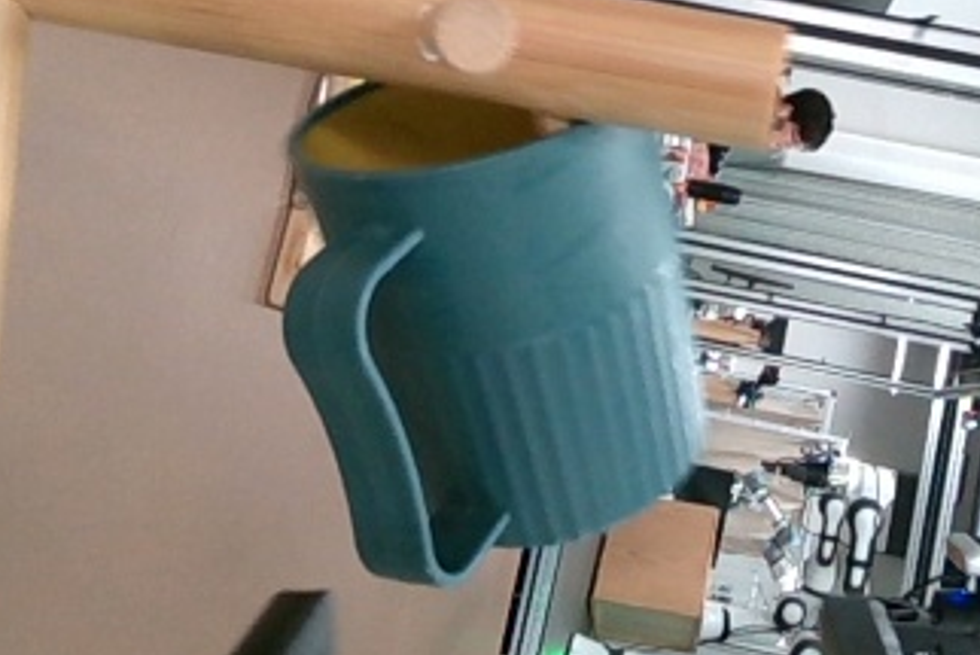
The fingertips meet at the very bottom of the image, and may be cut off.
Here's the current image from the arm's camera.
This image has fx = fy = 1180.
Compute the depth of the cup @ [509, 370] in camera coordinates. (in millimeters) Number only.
217
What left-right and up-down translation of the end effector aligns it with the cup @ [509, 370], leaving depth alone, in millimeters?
16 to the left and 25 up
